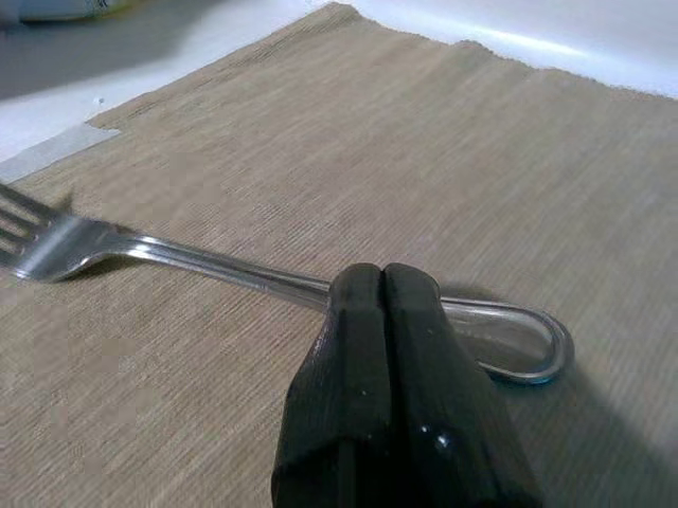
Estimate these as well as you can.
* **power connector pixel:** no power connector in this image
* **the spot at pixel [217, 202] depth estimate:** 14.6 cm
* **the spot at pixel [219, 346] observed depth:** 11.0 cm
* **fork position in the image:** [213, 266]
